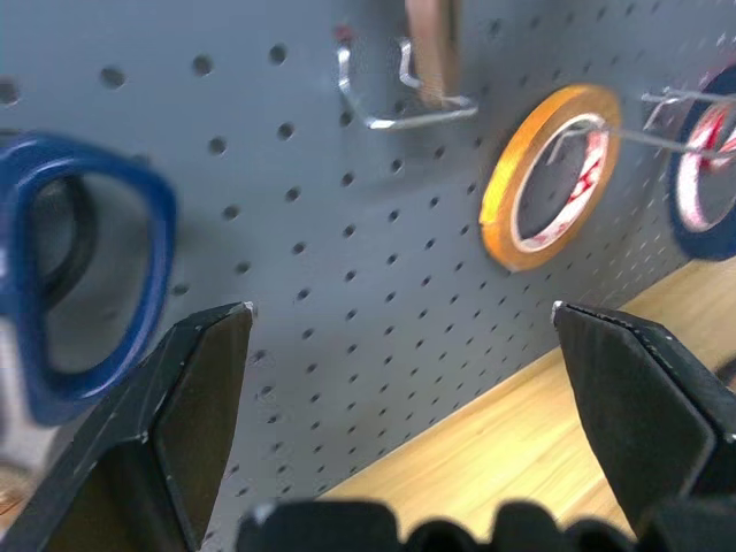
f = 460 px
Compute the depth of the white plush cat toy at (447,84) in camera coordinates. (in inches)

can't see any white plush cat toy

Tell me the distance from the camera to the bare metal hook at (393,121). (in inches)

7.2

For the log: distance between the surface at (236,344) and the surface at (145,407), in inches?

1.2

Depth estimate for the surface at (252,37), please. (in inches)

5.5

